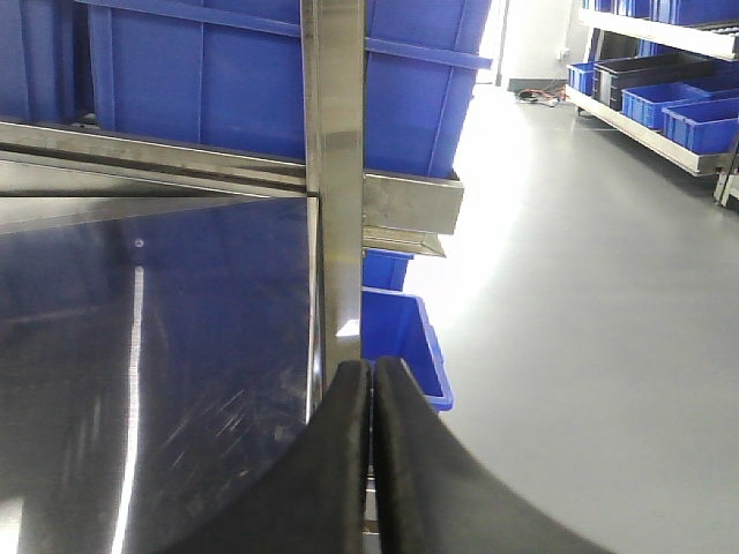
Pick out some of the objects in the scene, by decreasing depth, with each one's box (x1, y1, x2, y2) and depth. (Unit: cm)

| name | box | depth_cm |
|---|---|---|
| blue plastic bin | [664, 98, 739, 154] | 277.0 |
| blue plastic bin | [361, 289, 454, 411] | 121.3 |
| blue plastic bin | [80, 0, 490, 178] | 68.2 |
| metal shelf rack | [0, 0, 463, 385] | 66.4 |
| blue plastic bin | [0, 0, 75, 122] | 65.5 |

